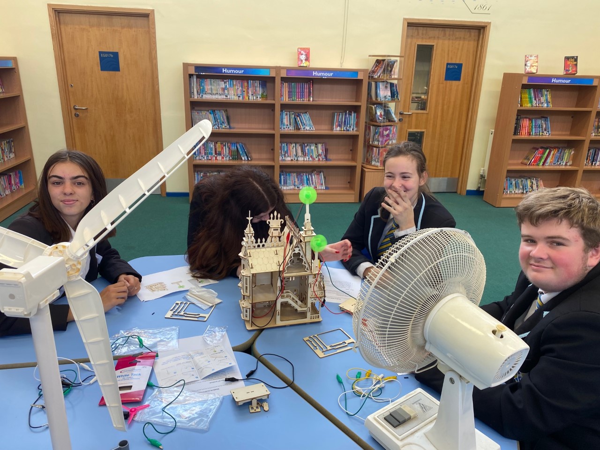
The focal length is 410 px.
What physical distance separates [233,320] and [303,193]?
2.00 feet

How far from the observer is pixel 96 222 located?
835 mm

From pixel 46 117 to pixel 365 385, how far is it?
5.19 m

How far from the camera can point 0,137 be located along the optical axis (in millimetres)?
4629

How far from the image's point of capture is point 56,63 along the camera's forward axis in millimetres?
4738

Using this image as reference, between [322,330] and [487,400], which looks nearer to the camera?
[487,400]

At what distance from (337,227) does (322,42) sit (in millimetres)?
2317

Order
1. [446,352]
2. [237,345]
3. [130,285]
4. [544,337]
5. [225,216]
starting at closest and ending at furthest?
[446,352] < [544,337] < [237,345] < [130,285] < [225,216]

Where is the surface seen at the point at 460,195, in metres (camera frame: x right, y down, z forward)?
(2.28, -0.42, 5.84)

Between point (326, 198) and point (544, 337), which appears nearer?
point (544, 337)

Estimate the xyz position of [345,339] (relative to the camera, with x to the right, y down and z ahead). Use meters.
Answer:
(0.16, 0.41, 1.48)

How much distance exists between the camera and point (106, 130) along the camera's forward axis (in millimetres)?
5125

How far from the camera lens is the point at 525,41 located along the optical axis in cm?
531

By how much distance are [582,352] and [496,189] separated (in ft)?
15.8

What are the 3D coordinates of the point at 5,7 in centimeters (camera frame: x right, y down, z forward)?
(-323, -239, 450)

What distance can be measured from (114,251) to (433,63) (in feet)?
15.8

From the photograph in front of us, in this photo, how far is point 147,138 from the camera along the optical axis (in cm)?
520

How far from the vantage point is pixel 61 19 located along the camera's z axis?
467 centimetres

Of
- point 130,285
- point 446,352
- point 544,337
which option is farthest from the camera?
point 130,285

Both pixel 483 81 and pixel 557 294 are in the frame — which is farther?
pixel 483 81

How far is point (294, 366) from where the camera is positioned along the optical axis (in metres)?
1.34

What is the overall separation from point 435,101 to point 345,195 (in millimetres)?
1773

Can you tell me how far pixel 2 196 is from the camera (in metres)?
4.51
